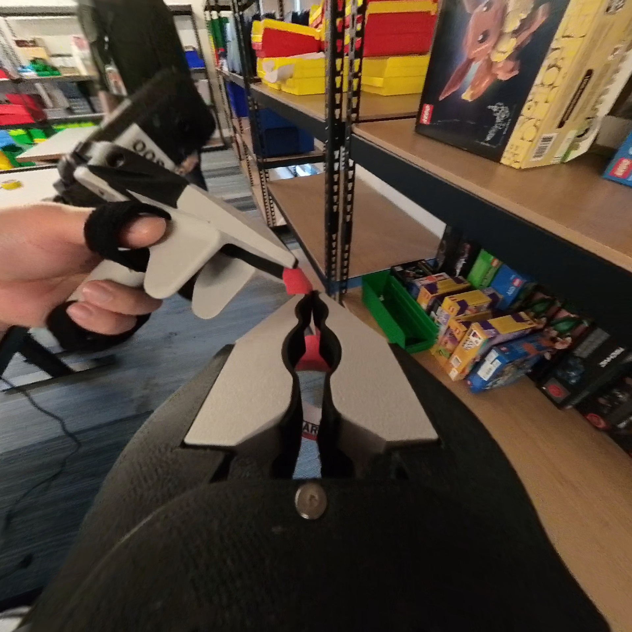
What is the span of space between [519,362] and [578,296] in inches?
16.86

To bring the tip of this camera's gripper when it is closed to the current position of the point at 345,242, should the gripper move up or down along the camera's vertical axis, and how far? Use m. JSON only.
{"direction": "up", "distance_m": 0.216}

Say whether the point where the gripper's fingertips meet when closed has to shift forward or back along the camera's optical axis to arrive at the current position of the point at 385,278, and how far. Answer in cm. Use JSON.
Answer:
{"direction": "forward", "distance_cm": 77.6}

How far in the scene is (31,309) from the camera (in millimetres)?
159

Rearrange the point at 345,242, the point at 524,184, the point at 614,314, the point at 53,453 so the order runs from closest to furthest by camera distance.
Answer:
1. the point at 614,314
2. the point at 524,184
3. the point at 345,242
4. the point at 53,453

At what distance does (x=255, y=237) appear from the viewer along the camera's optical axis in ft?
0.423

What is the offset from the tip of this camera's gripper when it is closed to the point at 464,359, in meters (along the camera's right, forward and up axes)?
(0.372, 0.508, -0.123)

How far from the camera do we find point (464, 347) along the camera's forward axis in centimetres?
65.1

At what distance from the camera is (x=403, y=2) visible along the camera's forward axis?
932mm

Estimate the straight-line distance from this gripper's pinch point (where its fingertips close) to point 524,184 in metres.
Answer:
0.358

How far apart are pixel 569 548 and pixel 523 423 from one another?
0.756ft

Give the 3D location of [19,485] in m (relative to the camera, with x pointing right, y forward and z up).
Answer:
(-1.295, 1.158, -0.738)

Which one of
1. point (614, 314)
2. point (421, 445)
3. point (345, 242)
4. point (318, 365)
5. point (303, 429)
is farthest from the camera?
point (345, 242)

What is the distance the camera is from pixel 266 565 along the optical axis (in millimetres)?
42

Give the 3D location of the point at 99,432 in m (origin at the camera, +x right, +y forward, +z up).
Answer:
(-1.072, 1.314, -0.575)

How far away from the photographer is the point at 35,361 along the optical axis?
55.39 inches

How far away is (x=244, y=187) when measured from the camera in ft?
11.959

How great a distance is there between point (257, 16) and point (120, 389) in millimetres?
2476

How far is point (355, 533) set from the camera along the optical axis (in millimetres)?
46

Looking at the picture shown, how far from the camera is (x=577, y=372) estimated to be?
1.953 ft

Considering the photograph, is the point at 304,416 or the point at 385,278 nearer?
the point at 304,416

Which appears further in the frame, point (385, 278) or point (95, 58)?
point (95, 58)

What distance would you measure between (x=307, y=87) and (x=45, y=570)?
2.047 m

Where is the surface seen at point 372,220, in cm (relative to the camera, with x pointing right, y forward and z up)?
(29.9, 140.3, 50.6)

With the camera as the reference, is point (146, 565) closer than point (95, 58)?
Yes

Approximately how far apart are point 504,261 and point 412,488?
354 mm

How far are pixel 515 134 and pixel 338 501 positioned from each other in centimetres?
50.4
